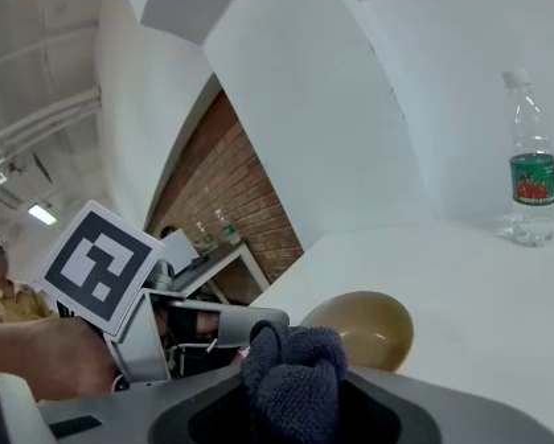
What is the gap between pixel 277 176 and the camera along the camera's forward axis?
24.00 inches

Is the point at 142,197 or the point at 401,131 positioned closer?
the point at 401,131

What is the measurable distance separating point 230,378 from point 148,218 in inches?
118.99

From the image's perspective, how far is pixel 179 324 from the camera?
135 millimetres

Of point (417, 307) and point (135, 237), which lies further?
point (417, 307)

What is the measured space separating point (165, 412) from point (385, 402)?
3.07 inches

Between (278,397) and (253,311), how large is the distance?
4.33 inches

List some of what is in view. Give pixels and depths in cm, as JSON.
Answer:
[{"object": "cloth", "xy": [300, 414], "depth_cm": 5.1}]

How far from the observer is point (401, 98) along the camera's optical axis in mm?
304

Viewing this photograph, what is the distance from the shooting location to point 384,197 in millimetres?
406

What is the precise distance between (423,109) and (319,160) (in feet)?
0.829

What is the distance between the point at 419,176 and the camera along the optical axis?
0.336 meters

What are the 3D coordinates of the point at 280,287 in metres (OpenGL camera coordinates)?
(0.007, -0.138, -0.408)

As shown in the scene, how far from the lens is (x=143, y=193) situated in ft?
6.225

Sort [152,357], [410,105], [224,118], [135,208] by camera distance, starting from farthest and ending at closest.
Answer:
1. [135,208]
2. [224,118]
3. [410,105]
4. [152,357]

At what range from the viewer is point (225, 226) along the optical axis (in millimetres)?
1248

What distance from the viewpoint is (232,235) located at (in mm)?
1262

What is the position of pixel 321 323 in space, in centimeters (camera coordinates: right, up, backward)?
(4.9, -11.1, -19.9)
